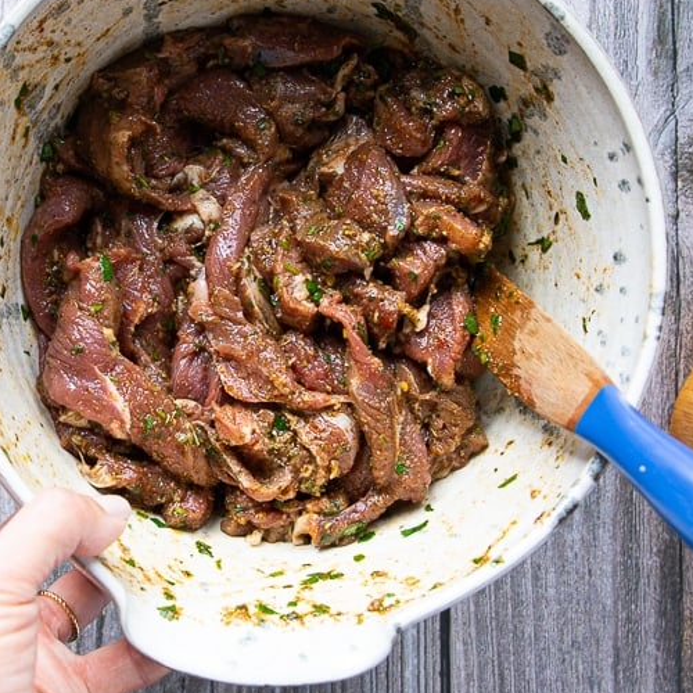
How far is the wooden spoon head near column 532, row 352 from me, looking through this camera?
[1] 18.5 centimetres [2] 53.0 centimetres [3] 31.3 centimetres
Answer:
2
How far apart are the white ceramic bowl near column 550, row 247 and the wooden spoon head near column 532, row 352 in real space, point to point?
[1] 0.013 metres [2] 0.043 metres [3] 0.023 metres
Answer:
2
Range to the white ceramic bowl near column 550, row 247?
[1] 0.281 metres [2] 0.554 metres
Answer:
2
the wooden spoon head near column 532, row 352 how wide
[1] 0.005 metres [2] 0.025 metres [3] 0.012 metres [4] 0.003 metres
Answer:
2
